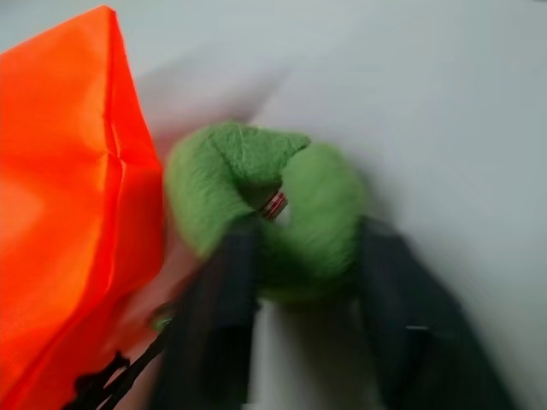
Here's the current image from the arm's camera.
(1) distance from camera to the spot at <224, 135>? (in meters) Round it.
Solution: Somewhere near 0.11m.
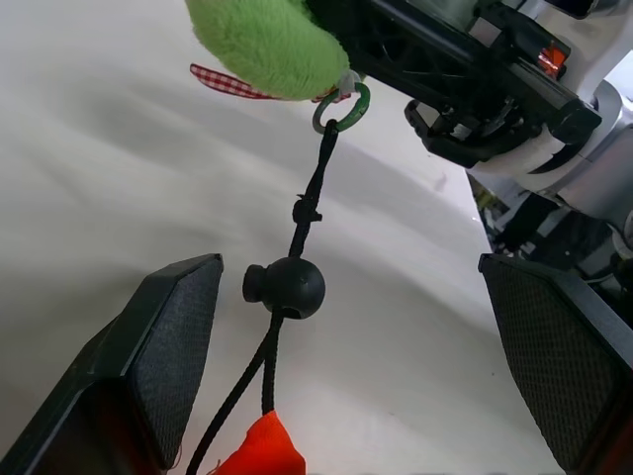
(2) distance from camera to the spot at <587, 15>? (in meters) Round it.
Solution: Somewhere near 0.14m.
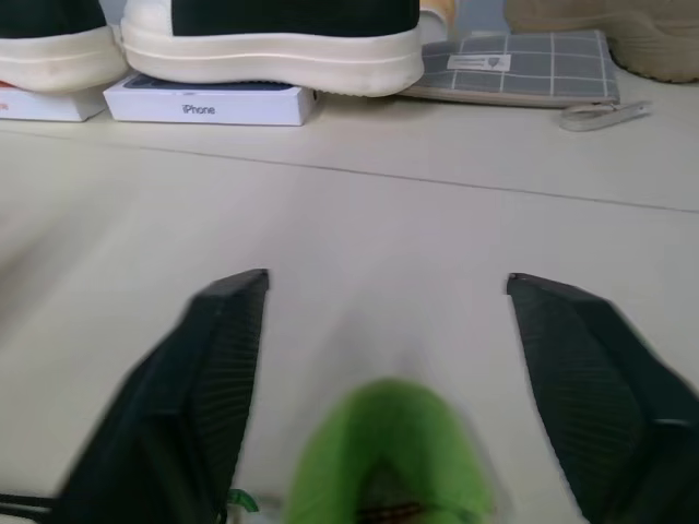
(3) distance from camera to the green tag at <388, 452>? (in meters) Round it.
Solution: Somewhere near 0.13m.
